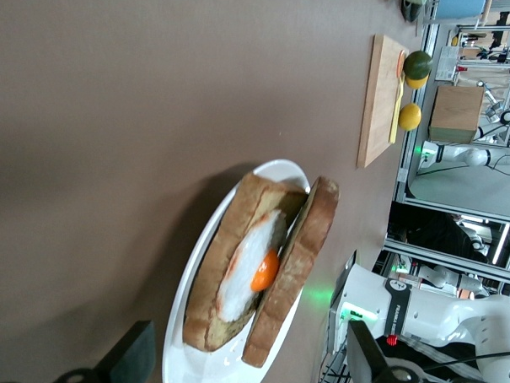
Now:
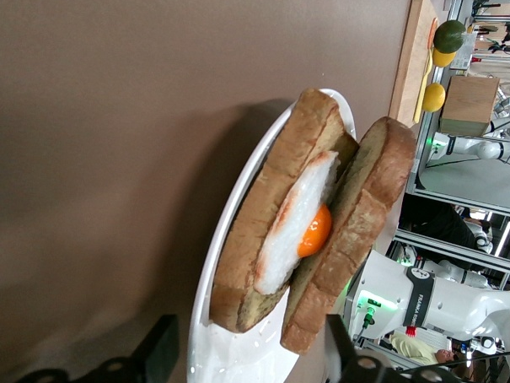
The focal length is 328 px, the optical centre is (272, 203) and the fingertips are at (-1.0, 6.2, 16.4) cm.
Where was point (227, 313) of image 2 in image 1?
[196, 338]
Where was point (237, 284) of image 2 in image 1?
[202, 316]
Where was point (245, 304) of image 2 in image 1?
[211, 330]
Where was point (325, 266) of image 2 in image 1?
[271, 299]
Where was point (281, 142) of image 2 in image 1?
[230, 213]
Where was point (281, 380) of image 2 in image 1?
out of view
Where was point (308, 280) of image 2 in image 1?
[261, 309]
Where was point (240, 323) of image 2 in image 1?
[208, 345]
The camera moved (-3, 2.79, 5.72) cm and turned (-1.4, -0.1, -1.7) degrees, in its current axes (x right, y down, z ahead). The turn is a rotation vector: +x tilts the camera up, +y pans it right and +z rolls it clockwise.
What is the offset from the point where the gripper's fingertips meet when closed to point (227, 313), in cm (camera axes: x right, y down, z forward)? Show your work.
Same point in image 1: (196, 338)
Lens distortion: small
Without the rotation = (196, 338) rotated by (1.4, 0.1, 1.7) degrees = (194, 326)
Parallax in x = 194 − 227 = -33 px
Pixels from centre = 194 − 272 = -78 px
Depth = (focal length × move right − pixels from centre × move ahead) ÷ parallax = (328 × (-3) − (-78) × 5.72) ÷ (-33) = (-984 − (-446.16)) ÷ (-33) = -537.84 ÷ (-33) = 16.3 cm
Right of the camera = (x − centre x) × depth ÷ focal length = (227 − 272) × 16.3 ÷ 328 = -2.2 cm
Down from the camera = (y − centre y) × depth ÷ focal length = (313 − 203) × 16.3 ÷ 328 = 5.5 cm
From the fingertips = (right, down, depth) − fingertips = (-2.2, 5.5, 16.3) − (-1.0, 6.2, 16.4) = (-1.2, -0.7, -0.1) cm
Would the fingertips close on that exact spot? yes
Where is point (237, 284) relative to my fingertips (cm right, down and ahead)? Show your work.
Same point in image 1: (202, 316)
Lens distortion: small
Without the rotation = (202, 316) rotated by (1.4, 0.1, 1.7) degrees = (200, 305)
Parallax in x = 200 − 237 = -37 px
Pixels from centre = 200 − 272 = -72 px
Depth = (focal length × move right − pixels from centre × move ahead) ÷ parallax = (328 × (-3) − (-72) × 5.72) ÷ (-37) = (-984 − (-411.84)) ÷ (-37) = -572.16 ÷ (-37) = 15.5 cm
Right of the camera = (x − centre x) × depth ÷ focal length = (237 − 272) × 15.5 ÷ 328 = -1.7 cm
Down from the camera = (y − centre y) × depth ÷ focal length = (284 − 203) × 15.5 ÷ 328 = 3.8 cm
From the fingertips = (right, down, depth) − fingertips = (-1.7, 3.8, 15.5) − (-1.0, 6.2, 16.4) = (-0.7, -2.4, -0.9) cm
Would the fingertips close on that exact spot? no
